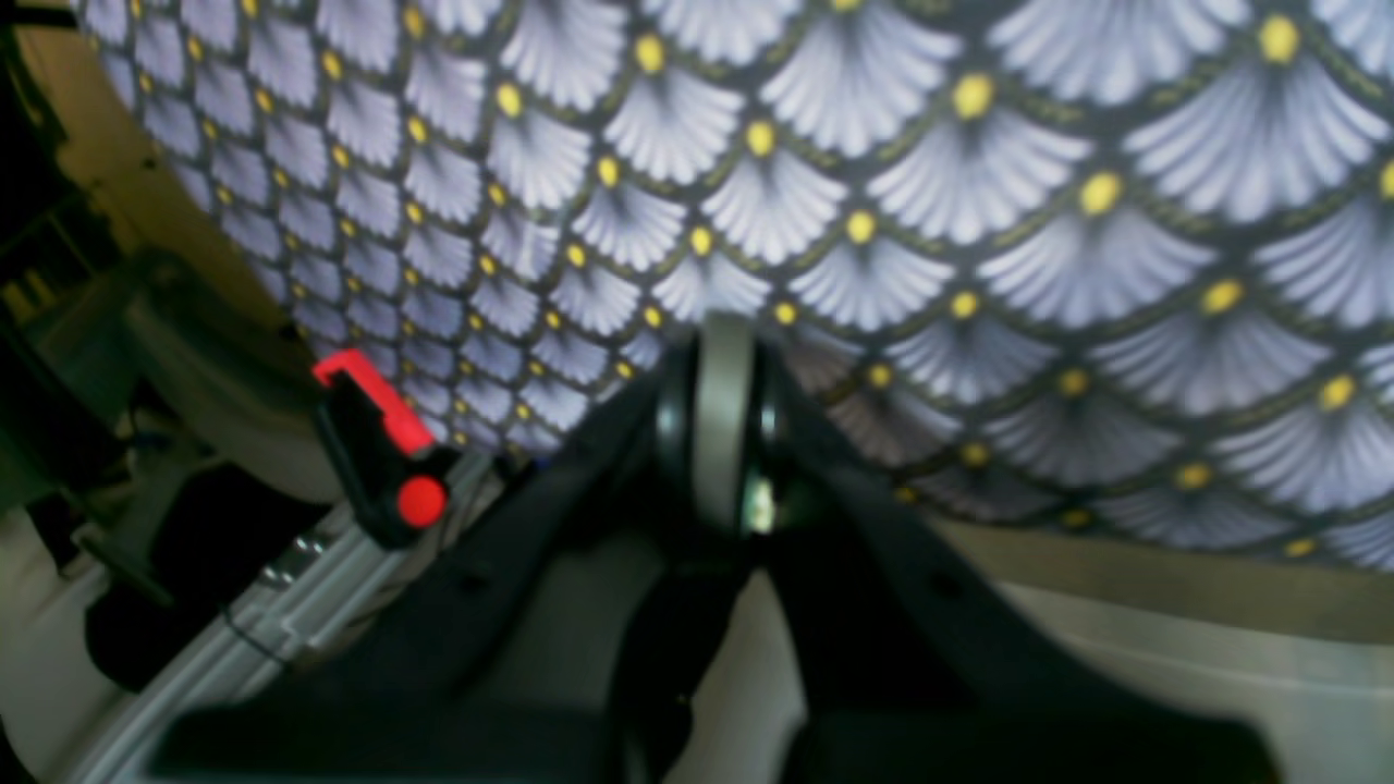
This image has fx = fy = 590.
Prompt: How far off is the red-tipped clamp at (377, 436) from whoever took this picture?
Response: 27.1 centimetres.

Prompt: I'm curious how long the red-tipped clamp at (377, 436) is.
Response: 8.9 centimetres.

